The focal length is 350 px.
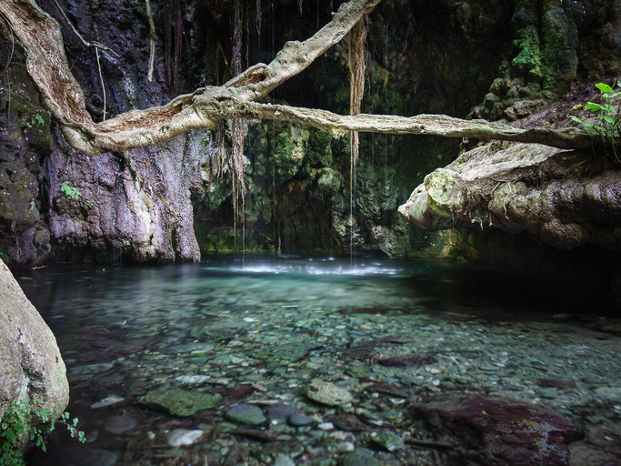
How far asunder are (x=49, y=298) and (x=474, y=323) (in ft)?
20.1

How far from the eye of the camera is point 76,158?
8.72 meters

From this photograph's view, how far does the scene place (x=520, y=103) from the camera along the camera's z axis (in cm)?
758

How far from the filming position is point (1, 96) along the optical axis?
23.4ft

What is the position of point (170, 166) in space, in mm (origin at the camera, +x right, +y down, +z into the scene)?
(-3864, -1846, 9681)

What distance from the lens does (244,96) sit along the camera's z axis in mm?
4537

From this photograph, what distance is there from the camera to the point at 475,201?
6051mm

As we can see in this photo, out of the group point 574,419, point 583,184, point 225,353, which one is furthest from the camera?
point 583,184

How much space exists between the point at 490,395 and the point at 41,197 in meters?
9.87

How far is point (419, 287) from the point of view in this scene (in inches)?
270

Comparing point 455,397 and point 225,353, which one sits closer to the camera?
point 455,397

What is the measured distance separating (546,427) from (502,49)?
427 inches

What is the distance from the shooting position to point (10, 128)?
284 inches

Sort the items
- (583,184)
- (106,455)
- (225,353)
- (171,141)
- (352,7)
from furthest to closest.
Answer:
(171,141)
(352,7)
(583,184)
(225,353)
(106,455)

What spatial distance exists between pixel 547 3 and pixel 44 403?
10891mm

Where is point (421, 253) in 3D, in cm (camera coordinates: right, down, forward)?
(433, 80, 1374)

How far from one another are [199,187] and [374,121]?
7.67 meters

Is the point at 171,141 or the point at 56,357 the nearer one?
the point at 56,357

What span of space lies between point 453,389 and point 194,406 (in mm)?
1697

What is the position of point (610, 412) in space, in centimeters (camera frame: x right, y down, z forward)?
(179, 107, 210)

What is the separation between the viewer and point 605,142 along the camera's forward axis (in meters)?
4.18

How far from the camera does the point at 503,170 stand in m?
5.77

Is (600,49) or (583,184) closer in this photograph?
(583,184)
